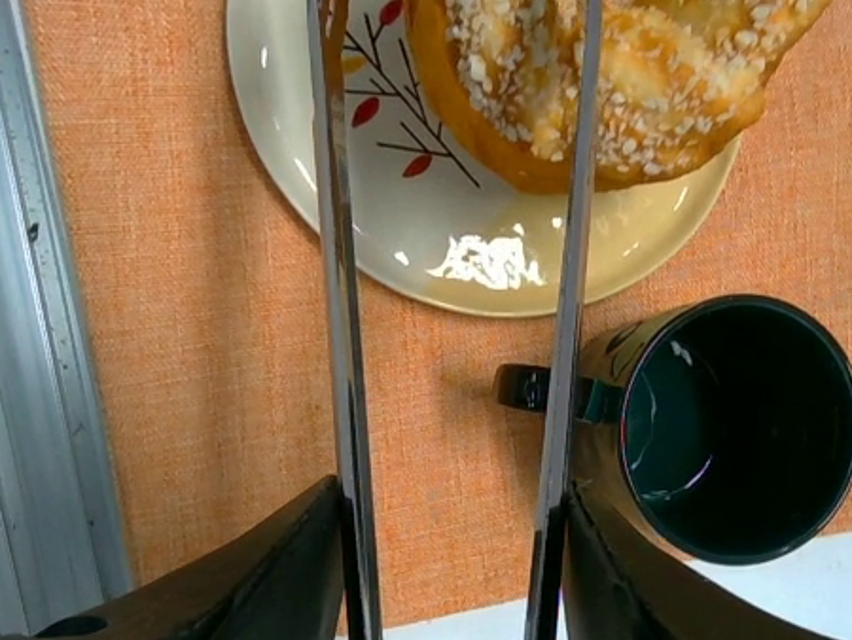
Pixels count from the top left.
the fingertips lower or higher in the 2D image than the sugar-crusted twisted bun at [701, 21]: lower
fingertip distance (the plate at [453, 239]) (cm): 16.5
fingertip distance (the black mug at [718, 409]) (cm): 20.2
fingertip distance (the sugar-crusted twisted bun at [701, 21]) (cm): 14.4
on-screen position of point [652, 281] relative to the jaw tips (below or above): above
